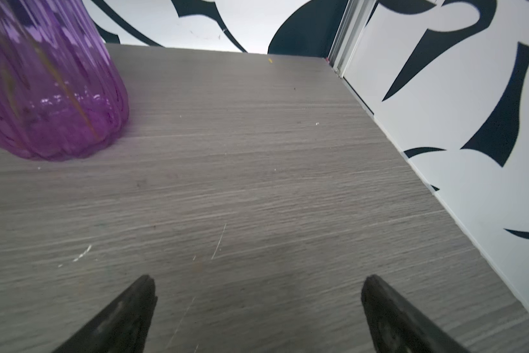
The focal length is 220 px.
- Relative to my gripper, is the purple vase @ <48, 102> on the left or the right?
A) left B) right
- A
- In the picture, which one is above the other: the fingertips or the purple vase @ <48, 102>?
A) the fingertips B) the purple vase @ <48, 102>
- B
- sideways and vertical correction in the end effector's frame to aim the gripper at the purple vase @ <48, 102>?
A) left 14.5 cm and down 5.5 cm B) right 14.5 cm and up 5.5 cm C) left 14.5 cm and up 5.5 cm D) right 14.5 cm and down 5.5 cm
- C
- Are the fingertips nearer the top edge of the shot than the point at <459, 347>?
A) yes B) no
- A
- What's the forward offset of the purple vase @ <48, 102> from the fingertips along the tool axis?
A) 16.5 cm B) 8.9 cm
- B
